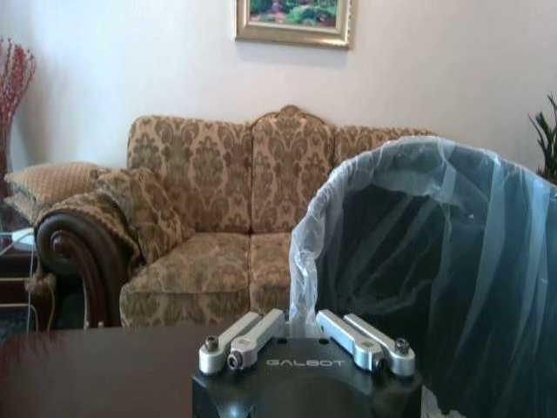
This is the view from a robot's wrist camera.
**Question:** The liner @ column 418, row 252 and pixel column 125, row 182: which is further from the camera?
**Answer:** pixel column 125, row 182

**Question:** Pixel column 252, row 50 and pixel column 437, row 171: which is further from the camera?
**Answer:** pixel column 252, row 50

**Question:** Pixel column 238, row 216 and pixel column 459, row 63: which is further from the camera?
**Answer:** pixel column 459, row 63

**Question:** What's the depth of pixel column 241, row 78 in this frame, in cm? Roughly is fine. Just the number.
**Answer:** 201

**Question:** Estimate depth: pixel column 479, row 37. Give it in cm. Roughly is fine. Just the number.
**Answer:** 215

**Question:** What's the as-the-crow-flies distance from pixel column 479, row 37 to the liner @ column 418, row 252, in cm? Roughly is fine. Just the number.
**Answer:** 251

